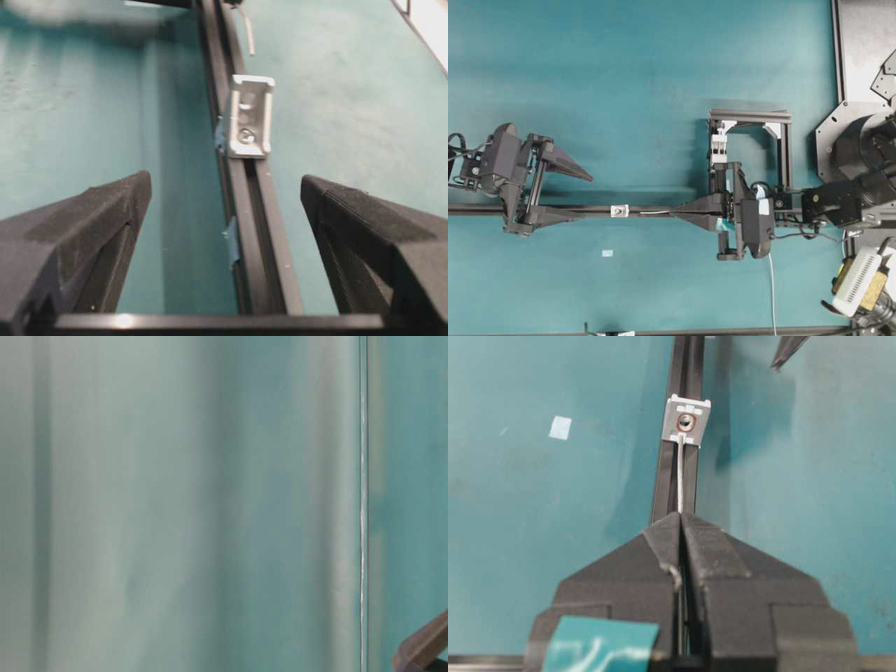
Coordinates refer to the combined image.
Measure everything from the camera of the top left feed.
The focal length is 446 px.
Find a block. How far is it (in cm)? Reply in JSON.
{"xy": [248, 116], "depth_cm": 21.8}
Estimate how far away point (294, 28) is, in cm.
37.2
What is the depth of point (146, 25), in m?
0.332
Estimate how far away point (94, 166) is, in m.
0.233
